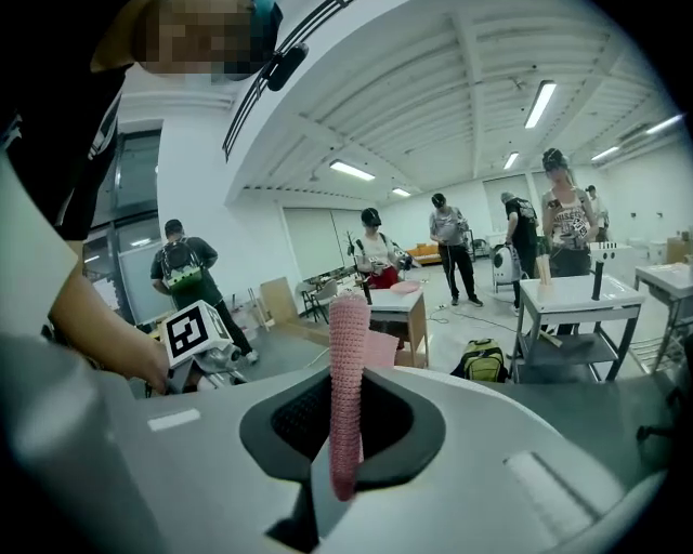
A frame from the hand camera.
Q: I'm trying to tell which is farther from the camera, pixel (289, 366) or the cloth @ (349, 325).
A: pixel (289, 366)
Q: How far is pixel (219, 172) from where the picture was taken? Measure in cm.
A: 233.2 centimeters
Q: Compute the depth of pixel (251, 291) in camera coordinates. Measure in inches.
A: 96.9 inches
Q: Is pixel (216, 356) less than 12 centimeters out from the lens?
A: no
